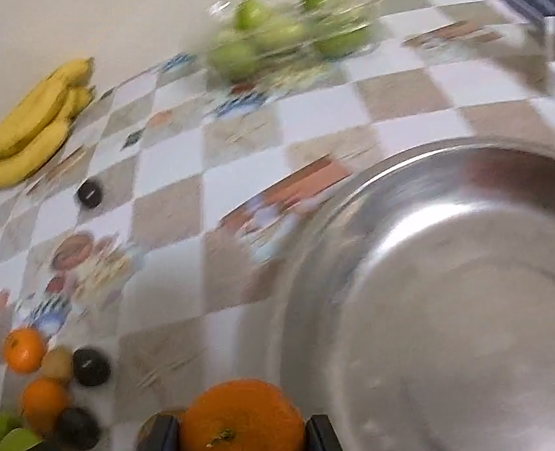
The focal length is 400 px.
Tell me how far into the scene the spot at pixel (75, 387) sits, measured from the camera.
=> It's roughly 23.1 cm from the lens.
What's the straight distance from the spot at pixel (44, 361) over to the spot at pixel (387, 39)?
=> Roughly 40.2 cm.
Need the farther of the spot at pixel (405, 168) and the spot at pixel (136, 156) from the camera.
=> The spot at pixel (136, 156).
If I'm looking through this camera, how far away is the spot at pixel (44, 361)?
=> Approximately 22.9 cm.
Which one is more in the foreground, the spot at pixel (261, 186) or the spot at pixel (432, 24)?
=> The spot at pixel (261, 186), it seems.
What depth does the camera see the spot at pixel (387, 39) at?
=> 35.1 cm, roughly.
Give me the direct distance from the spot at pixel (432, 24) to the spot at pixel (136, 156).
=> Roughly 32.1 cm in a straight line.
